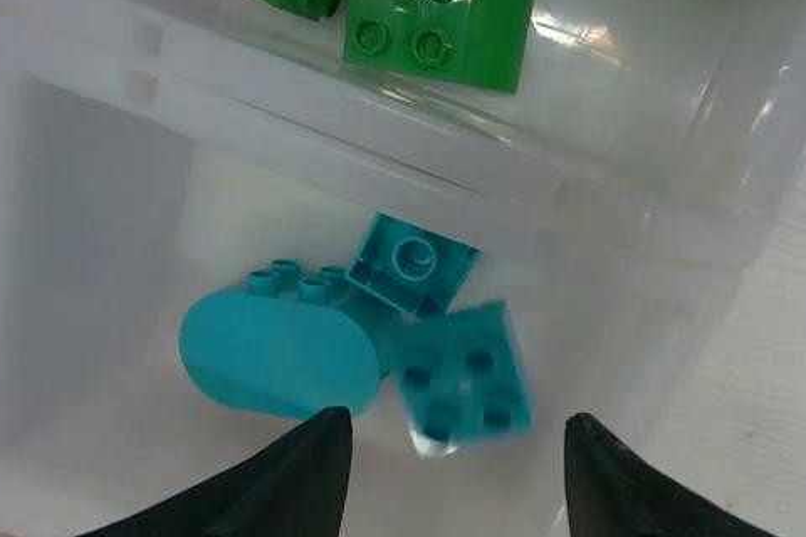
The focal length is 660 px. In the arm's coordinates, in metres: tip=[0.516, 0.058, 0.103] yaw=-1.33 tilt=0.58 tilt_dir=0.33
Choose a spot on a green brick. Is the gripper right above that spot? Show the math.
Green brick: pixel (437, 12)
Where the gripper would land: (469, 351)
Offset right in the image ≈ -0.008 m
Offset up in the image ≈ 0.094 m
Image right, in the arm's axes = (cos(yaw), sin(yaw)) = (cos(-1.33), sin(-1.33)) = (0.238, -0.971)
Image up, in the arm's axes = (-sin(yaw), cos(yaw)) = (0.971, 0.238)
Move = offset right × image right + offset up × image up = -0.008 × (0.238, -0.971) + 0.094 × (0.971, 0.238) = (0.089, 0.030) m
Goal = tip + move = (0.516, 0.058) + (0.089, 0.030) = (0.605, 0.088) m
Distance to move = √(0.089² + 0.030²) = 0.094 m
Lined up (within 0.02 m)? 0.094 ≥ 0.02, so no
